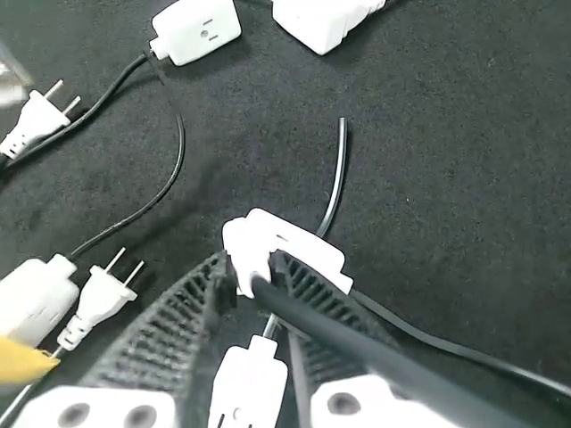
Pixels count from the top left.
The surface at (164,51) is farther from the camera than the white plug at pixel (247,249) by 0.118 m.
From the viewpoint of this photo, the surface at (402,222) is 0.209 m away.
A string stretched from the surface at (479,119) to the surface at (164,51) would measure 0.190 m.
